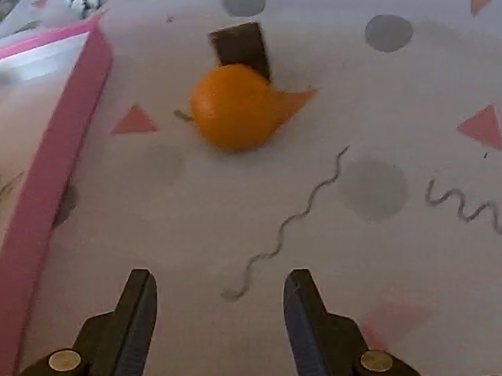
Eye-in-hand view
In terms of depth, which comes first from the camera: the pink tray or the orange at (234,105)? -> the orange
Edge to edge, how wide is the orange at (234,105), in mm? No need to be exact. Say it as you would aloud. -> forty-one millimetres
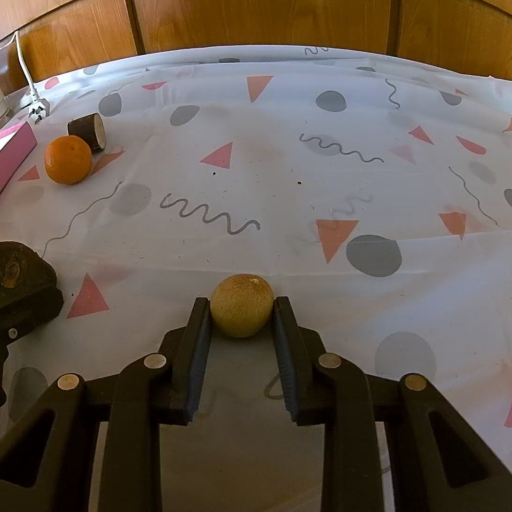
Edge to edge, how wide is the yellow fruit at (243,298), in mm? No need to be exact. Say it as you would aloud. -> twenty-five millimetres
